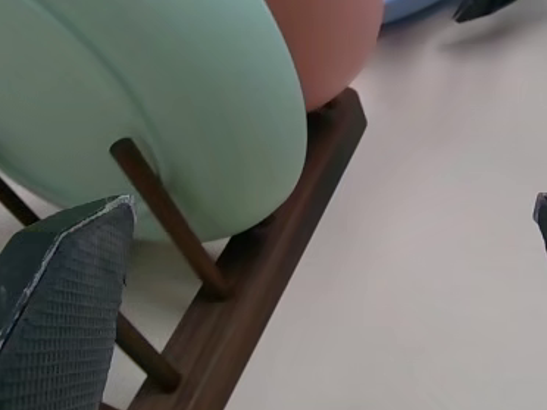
The spot at pixel <421, 190> and the rack at <237, 294> sit about 90 mm from each other.
The spot at pixel <216, 27> lies at roughly 143 mm from the camera.
The photo places the spot at pixel <316, 344> at a depth of 213 mm.
In the real scene, the spot at pixel <290, 241> and the spot at pixel <349, 185> are separated by 44 mm, point to point.
